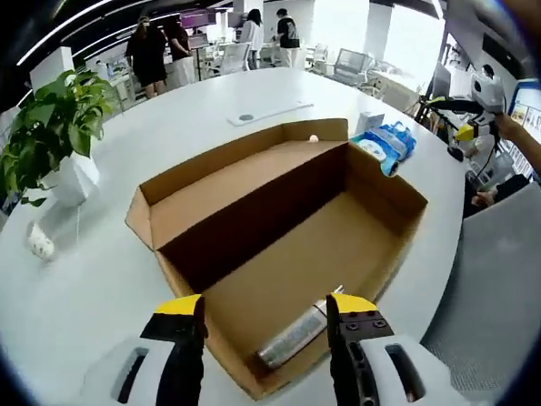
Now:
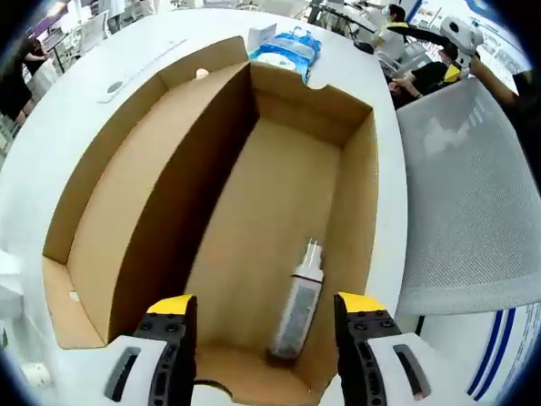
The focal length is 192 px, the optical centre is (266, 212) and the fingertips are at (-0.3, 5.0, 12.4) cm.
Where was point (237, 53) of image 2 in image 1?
[341, 132]
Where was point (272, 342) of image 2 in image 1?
[263, 346]
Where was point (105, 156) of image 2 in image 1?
[215, 166]
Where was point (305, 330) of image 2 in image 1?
[295, 350]
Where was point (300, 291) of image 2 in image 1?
[309, 318]
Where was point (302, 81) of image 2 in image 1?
[380, 168]
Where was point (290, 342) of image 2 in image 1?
[277, 353]
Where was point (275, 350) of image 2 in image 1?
[262, 354]
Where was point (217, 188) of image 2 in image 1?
[280, 233]
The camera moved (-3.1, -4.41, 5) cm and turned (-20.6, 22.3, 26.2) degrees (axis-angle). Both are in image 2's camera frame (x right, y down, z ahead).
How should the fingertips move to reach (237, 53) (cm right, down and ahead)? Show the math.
Same point in image 1: (341, 132)
Lens distortion: too large to triangulate
Depth ≈ 16.2 cm
Right of the camera ≈ -3.3 cm
Down from the camera ≈ -18.1 cm
From the fingertips = (right, down, depth) - fingertips = (-3.3, -18.1, 16.2) - (-0.3, 5.0, 12.4) = (-3.0, -23.1, 3.8) cm
Would the fingertips close on that exact spot? no
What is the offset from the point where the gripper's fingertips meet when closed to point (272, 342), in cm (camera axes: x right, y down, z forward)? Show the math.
Same point in image 1: (263, 346)
Lens distortion: large, but it mostly cancels out here
Corrected for the turn = (263, 346) rotated by (20.6, -22.3, -26.2) degrees = (232, 270)
Shift in y = 270 - 342 = -72 px
Pixels from centre = 270 - 212 = 58 px
Depth = (focal length · move down - pixels from centre · move ahead) / shift = (192 · (-4.41) - 58 · 5) / (-72) = (-846.72 - 290) / (-72) = -1136.72 / (-72) = 15.8 cm
Right of the camera ≈ 0.5 cm
Down from the camera ≈ 12.9 cm
From the fingertips = (right, down, depth) - fingertips = (0.5, 12.9, 15.8) - (-0.3, 5.0, 12.4) = (0.8, 7.9, 3.4) cm
Would the fingertips close on that exact spot? no
